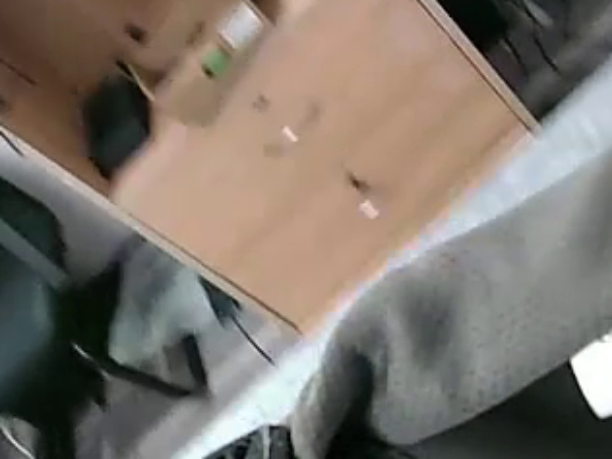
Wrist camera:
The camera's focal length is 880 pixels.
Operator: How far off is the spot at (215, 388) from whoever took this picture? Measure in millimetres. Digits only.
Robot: 1898
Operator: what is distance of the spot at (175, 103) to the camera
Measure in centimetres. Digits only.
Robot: 135.7
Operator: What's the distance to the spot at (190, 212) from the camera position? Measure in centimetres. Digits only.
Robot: 147.5
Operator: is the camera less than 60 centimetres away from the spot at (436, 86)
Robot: Nope
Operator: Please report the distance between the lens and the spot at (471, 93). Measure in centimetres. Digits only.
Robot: 145.6
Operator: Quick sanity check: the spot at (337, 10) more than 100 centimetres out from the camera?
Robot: Yep
